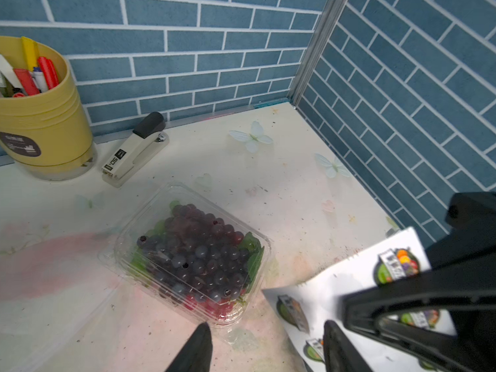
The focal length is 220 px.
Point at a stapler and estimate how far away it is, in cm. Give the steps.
Location: (136, 151)
Endpoints: (104, 180), (165, 122)
Size in pixels = sqrt((165 - 104)**2 + (180 - 122)**2) = 84 px
Real size ~ 14.7 cm
Depth = focal length * real size / size in pixels = 220 * 14.7 / 84 = 38.5 cm
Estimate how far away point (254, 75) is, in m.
0.578
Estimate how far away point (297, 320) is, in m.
0.118
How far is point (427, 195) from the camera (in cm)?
56.2
